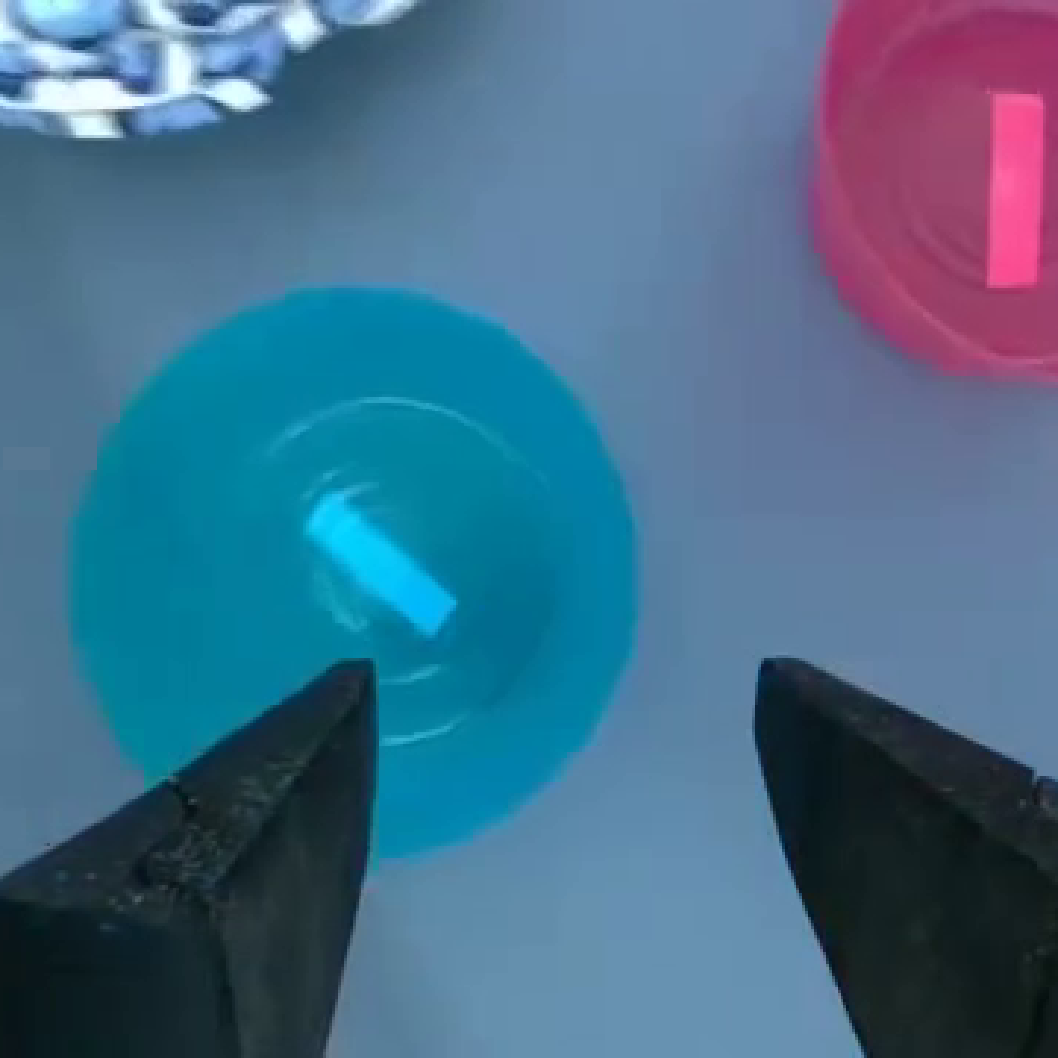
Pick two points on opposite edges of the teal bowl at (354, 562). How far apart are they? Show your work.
Real size ≈ 13.9 cm
Edges: (99, 470), (626, 655)
Size in the image = √((626 - 99)² + (655 - 470)²) = 559 px
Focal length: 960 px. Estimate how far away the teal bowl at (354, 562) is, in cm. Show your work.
Distance from the camera = focal length × real size / size in the image = 960 × 13.9 / 559 = 23.9 cm
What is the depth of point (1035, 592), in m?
0.253
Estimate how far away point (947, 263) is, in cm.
24.9
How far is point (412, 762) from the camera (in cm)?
24.6
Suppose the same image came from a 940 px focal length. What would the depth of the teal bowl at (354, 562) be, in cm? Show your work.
Distance from the camera = focal length × real size / size in the image = 940 × 13.9 / 559 = 23.4 cm
